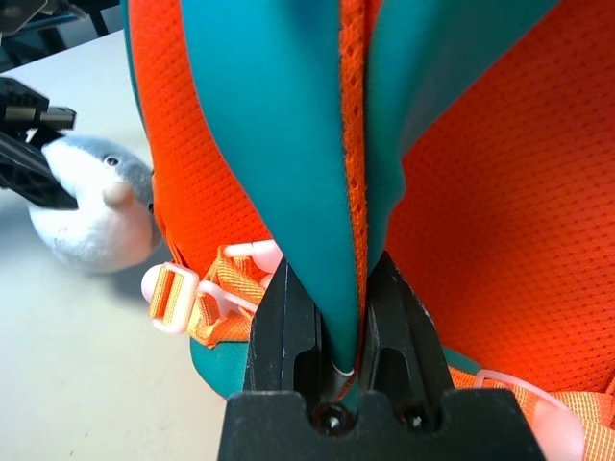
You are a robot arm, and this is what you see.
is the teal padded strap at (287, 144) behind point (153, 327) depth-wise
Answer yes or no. no
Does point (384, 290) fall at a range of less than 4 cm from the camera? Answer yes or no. no
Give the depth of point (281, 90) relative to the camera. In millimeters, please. 78 mm
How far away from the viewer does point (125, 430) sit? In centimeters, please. 22.0 cm
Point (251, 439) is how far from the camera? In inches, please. 2.4 in
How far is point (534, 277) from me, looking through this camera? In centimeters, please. 13.0 cm
